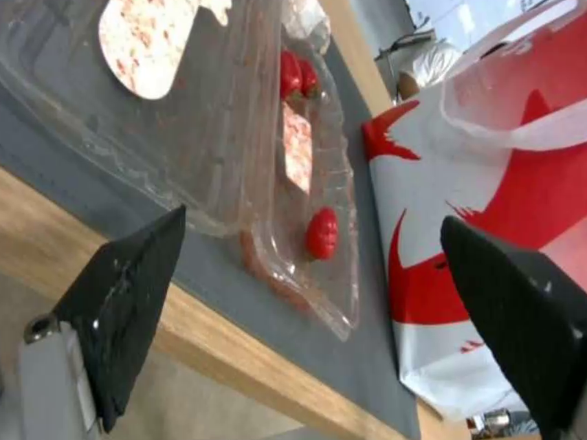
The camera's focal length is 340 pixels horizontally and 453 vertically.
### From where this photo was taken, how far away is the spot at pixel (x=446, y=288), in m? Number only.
0.331

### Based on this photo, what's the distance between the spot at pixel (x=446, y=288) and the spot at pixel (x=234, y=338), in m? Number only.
0.243

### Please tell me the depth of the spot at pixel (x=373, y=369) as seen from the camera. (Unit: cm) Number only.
30.4

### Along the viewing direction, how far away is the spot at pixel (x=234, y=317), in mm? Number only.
173

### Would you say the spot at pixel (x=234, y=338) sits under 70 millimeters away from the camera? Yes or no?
no

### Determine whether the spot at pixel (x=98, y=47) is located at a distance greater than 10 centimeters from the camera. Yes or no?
yes

